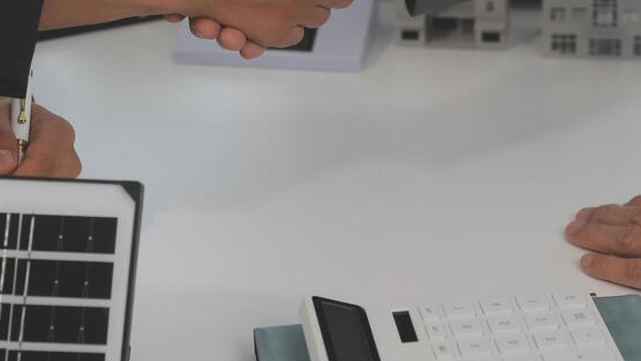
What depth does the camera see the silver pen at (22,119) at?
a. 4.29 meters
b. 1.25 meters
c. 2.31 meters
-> b.
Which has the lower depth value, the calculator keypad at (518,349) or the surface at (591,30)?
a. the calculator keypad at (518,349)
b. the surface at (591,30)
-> a.
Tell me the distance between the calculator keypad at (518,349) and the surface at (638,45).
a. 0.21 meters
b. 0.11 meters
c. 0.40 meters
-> c.
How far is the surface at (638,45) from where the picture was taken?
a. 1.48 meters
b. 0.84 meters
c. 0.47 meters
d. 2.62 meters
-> a.
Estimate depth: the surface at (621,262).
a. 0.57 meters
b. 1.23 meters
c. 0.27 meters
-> b.
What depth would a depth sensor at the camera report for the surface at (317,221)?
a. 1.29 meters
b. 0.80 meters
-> a.
